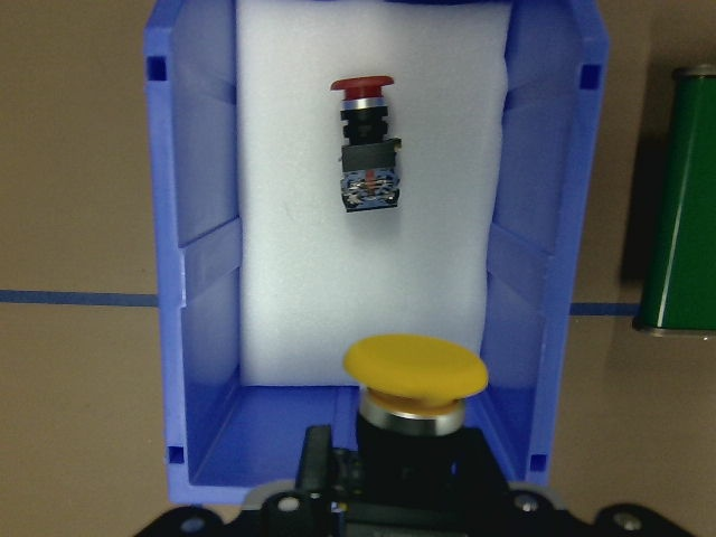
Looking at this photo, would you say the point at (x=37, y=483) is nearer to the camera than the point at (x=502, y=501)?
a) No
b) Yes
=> a
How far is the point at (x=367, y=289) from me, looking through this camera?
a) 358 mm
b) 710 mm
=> a
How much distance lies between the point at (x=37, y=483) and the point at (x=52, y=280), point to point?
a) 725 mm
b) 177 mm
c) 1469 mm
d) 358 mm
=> b
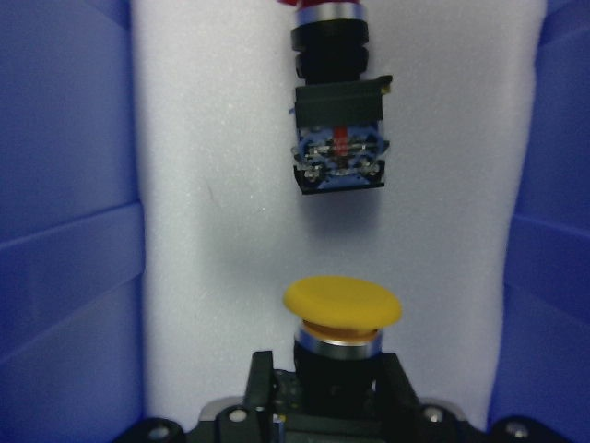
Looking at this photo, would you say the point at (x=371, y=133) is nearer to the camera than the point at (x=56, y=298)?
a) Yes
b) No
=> b
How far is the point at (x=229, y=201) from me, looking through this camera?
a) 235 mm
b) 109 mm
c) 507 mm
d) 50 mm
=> a
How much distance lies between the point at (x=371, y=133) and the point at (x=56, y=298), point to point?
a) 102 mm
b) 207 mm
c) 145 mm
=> c
